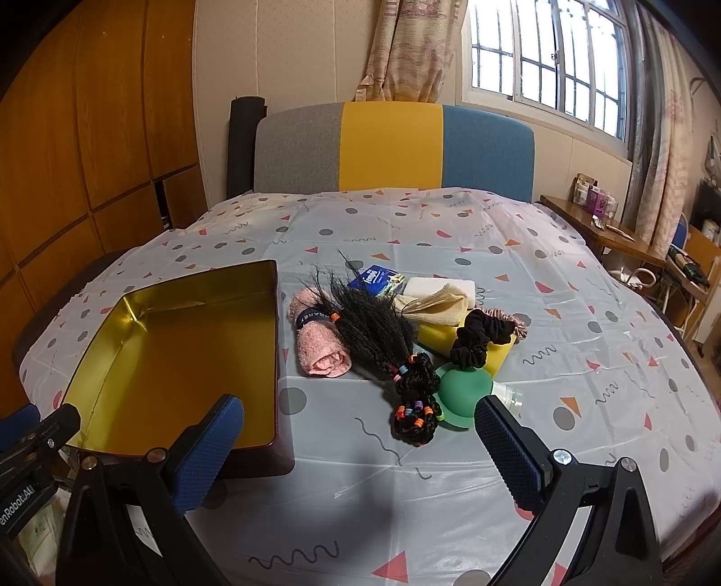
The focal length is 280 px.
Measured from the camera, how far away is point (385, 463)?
20.5 cm

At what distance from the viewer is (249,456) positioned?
16.2cm

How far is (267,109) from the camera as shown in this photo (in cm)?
103.0

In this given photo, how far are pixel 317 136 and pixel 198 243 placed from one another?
2.118ft

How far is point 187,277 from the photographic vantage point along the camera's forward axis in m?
0.353

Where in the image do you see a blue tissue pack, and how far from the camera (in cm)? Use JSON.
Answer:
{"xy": [372, 277], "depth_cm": 37.8}

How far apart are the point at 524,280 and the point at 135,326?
26.40 inches

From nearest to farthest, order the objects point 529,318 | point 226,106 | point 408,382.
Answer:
point 408,382 < point 529,318 < point 226,106

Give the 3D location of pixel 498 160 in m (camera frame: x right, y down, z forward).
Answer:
(0.518, -0.573, 0.819)

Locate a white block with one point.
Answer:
(446, 286)

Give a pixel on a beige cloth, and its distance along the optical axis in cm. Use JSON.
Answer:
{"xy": [433, 304], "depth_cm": 29.6}

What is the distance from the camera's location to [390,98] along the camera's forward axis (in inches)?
35.61

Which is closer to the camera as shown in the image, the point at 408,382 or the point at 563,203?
the point at 408,382

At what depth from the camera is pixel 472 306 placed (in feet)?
1.114

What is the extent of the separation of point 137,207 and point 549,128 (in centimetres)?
195.8

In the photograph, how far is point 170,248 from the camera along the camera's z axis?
0.578 m

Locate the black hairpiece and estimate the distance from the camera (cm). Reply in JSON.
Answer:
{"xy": [374, 325], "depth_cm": 25.6}

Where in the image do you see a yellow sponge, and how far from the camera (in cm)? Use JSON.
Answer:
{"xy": [496, 356], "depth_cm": 26.7}

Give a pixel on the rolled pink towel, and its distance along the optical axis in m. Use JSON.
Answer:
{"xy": [318, 343], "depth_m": 0.262}

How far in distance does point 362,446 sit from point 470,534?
0.120 metres

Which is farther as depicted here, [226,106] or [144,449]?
[226,106]

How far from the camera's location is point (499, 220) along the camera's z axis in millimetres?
582

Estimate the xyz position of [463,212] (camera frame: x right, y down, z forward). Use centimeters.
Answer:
(26.9, -26.2, 64.4)
